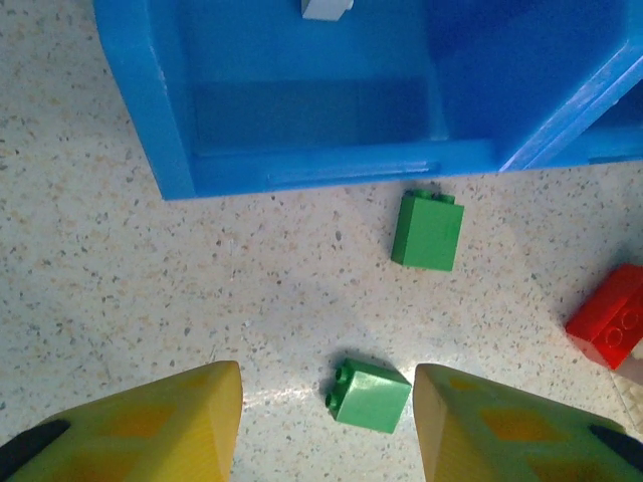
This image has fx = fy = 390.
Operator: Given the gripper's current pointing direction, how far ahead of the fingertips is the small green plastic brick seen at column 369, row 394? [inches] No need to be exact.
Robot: Roughly 3 in
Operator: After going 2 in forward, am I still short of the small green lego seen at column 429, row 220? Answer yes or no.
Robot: Yes
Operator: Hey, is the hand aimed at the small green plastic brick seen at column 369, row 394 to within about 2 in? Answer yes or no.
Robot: No
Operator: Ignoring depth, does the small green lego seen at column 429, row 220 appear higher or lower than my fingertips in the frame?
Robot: Higher
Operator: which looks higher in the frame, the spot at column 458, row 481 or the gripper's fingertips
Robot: The gripper's fingertips
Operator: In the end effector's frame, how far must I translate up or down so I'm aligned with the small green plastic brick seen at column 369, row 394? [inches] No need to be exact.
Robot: Down: 4 in
